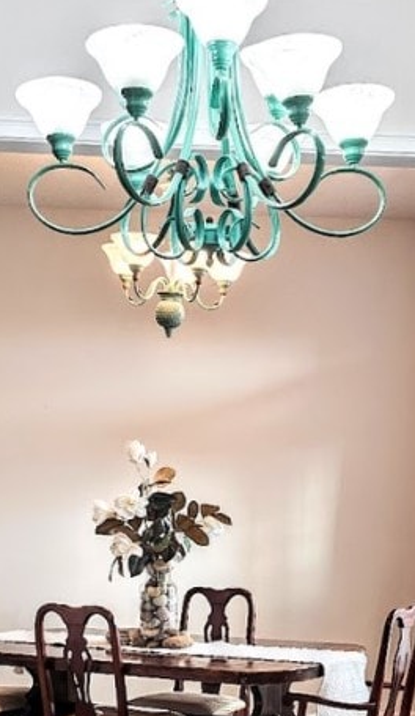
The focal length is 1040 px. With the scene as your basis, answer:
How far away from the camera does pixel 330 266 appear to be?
5.92 metres

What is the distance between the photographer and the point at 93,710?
160 inches

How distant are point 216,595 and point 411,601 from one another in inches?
53.6

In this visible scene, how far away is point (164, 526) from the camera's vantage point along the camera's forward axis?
4351 mm

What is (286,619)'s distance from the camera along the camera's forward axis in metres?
5.72

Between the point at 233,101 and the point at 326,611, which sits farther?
the point at 326,611

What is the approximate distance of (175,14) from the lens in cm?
235

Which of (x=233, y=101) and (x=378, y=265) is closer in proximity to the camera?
(x=233, y=101)

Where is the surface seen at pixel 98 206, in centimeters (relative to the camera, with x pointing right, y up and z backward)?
(-59, 81, -572)

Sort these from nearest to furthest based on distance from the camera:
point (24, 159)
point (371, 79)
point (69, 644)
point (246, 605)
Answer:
point (371, 79) → point (69, 644) → point (24, 159) → point (246, 605)

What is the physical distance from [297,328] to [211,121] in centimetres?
365

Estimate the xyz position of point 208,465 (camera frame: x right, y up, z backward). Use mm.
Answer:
(5, -596, -5779)

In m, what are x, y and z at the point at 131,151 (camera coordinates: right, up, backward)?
(-0.18, 0.47, -2.45)

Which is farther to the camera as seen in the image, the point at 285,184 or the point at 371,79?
the point at 285,184

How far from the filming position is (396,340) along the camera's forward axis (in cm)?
594

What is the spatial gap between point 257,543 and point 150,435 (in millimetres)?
850

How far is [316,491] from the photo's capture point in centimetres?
583

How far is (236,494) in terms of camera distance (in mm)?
5775

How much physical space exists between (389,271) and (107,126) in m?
3.77

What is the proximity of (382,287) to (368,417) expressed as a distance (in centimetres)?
74

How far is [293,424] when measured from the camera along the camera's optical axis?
19.2 ft

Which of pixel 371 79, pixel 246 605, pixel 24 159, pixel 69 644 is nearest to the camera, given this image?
pixel 371 79

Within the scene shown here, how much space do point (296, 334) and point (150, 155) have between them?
3449 mm
